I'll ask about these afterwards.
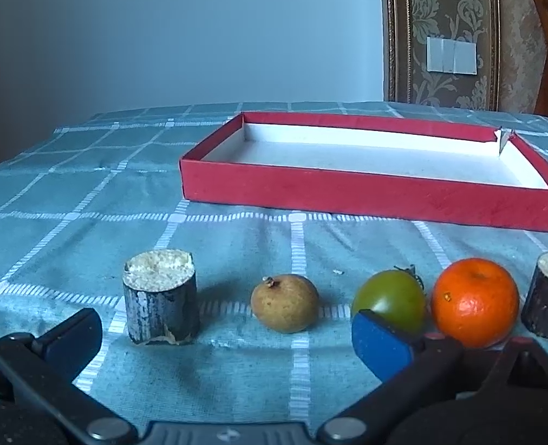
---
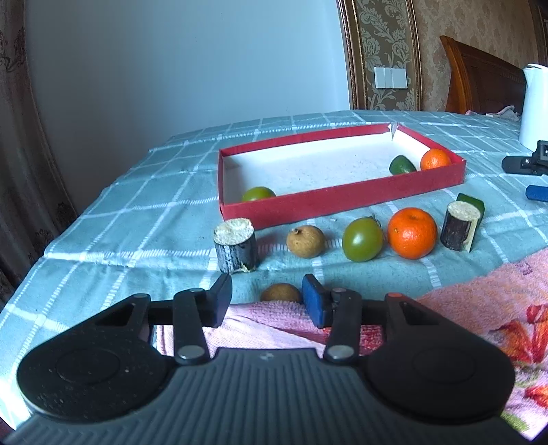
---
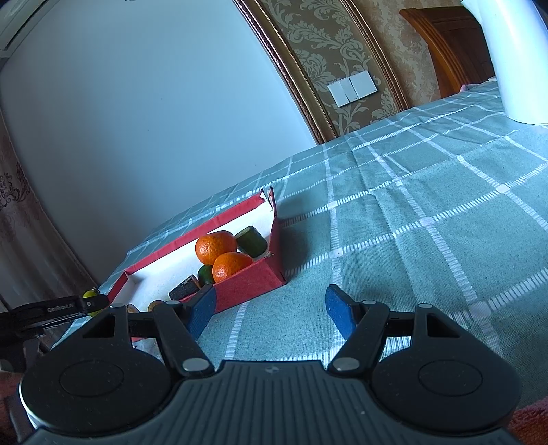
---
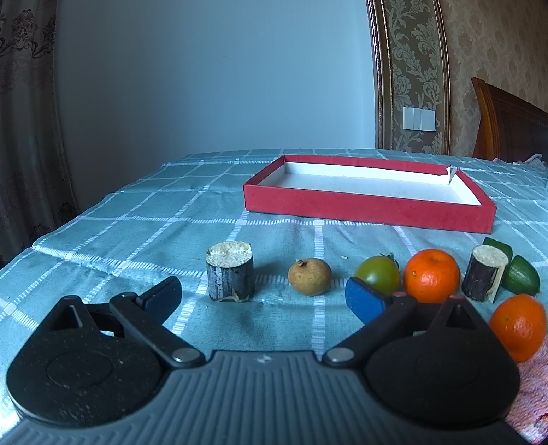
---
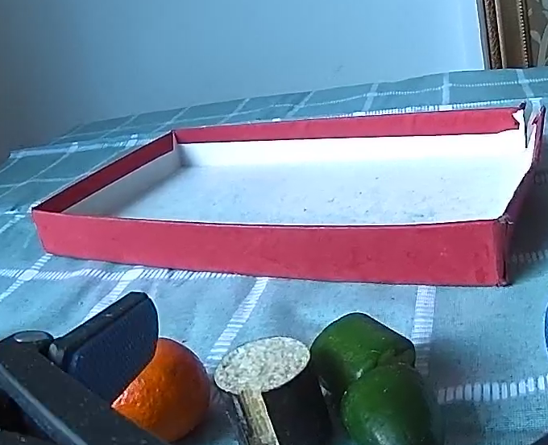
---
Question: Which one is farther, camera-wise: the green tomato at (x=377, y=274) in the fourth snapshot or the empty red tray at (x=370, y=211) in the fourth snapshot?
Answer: empty red tray

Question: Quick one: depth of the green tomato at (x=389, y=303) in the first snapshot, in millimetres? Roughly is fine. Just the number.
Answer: 160

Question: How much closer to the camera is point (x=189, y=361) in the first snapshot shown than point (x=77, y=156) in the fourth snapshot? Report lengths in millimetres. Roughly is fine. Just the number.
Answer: 635

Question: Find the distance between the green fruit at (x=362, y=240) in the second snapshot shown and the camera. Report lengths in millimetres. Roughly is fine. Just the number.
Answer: 179

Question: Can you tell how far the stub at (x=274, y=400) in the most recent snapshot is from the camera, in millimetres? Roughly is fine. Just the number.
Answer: 186

